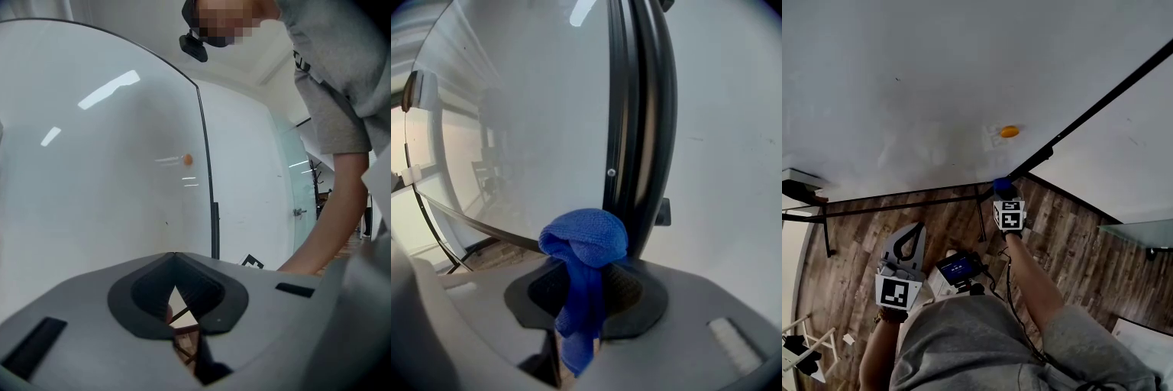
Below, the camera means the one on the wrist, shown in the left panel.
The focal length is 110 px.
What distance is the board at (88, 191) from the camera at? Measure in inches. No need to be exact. Approximately 5 in
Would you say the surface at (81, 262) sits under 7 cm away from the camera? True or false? False
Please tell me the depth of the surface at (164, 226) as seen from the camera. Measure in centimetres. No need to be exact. Approximately 25 cm
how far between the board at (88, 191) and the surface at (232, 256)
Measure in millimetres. Approximately 1001 mm
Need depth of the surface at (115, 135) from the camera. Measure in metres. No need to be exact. Approximately 0.17 m
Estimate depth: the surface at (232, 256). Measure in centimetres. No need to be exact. Approximately 86 cm
